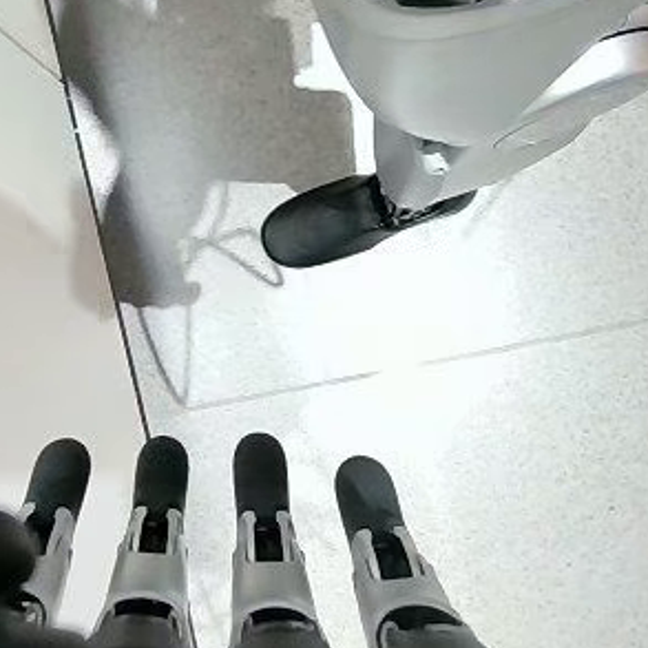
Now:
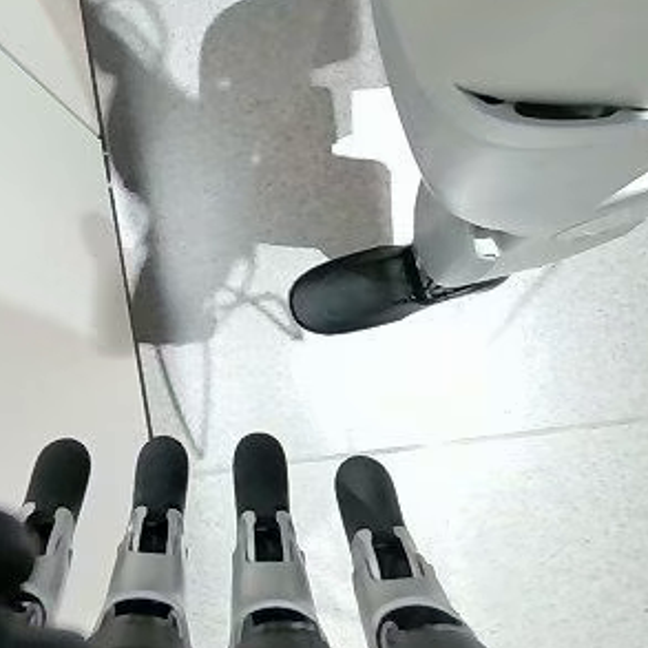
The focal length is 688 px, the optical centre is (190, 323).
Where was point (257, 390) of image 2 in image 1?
[235, 327]
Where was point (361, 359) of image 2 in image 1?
[335, 290]
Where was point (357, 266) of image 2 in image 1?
[325, 198]
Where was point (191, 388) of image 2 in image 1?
[169, 329]
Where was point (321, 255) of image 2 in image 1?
[290, 189]
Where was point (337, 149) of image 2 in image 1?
[299, 80]
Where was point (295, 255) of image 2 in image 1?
[265, 191]
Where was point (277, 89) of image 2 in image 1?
[238, 22]
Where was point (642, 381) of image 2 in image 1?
[603, 293]
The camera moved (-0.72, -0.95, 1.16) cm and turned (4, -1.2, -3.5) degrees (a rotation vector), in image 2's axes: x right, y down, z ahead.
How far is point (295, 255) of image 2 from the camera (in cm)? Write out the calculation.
Match in image 1: (265, 191)
Lens distortion: small
Corrected for the turn = (265, 191) rotated by (-4, 1.2, 3.5) degrees = (285, 245)
Disparity in x = 285 − 295 = -10 px
Pixels from centre = 285 − 190 = 95 px
Depth = (focal length × move right − pixels from centre × move ahead) ÷ disparity = (688 × (-0.72) − 95 × 1.16) ÷ (-10) = (-495.36 − 110.2) ÷ (-10) = -605.56 ÷ (-10) = 60.6 cm
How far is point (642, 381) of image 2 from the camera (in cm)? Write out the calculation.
Match in image 1: (603, 293)
Lens distortion: too large to triangulate
Depth by eye ≈ 58.4 cm
